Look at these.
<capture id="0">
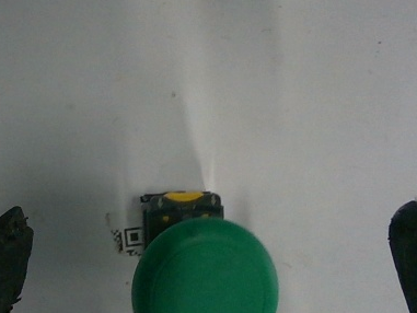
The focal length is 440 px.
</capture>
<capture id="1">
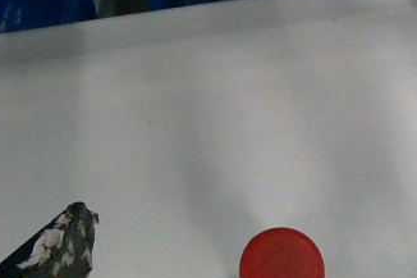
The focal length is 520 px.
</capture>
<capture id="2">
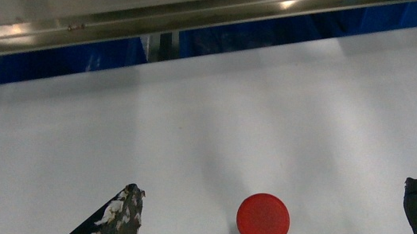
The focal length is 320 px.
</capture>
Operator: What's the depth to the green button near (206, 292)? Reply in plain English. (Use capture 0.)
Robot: Estimated at 110 millimeters.
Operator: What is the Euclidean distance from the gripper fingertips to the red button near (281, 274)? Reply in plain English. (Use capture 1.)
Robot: It measures 137 millimeters.
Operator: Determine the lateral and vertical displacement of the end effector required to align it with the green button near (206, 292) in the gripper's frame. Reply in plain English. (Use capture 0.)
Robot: 0 millimeters left and 21 millimeters down to line up with the green button near (206, 292).
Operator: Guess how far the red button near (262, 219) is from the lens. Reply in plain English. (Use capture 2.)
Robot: Depth: 227 millimeters.
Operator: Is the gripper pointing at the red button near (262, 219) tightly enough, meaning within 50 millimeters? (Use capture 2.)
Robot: nope
